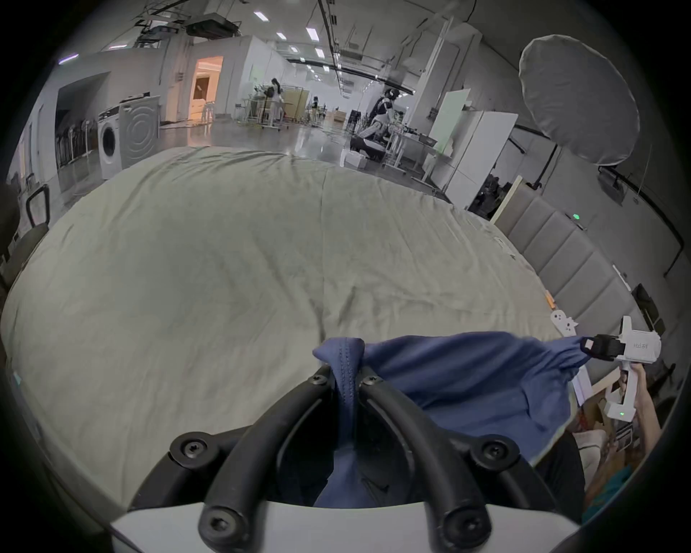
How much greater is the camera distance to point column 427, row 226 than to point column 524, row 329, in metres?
0.240

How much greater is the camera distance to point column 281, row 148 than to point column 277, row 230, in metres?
2.485

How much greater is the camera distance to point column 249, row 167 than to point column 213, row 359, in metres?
0.419

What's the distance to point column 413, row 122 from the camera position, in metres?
4.178

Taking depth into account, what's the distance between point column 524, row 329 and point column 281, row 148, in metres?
3.705

